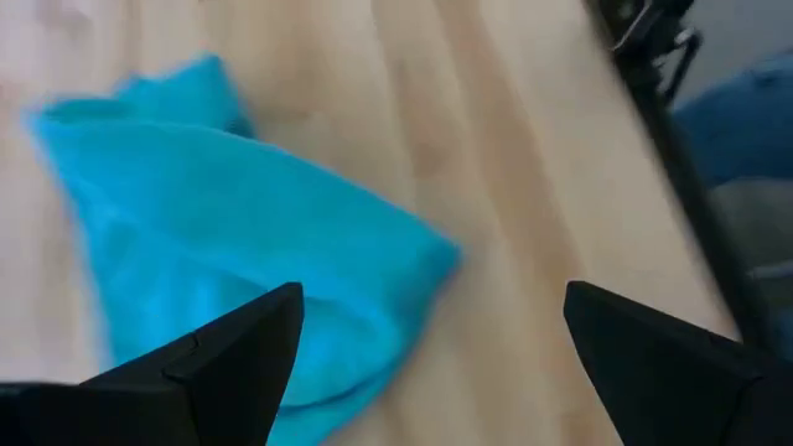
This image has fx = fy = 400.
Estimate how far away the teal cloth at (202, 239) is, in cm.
20.6
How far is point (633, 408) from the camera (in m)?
0.081
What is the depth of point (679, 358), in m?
0.069
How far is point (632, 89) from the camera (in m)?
0.246
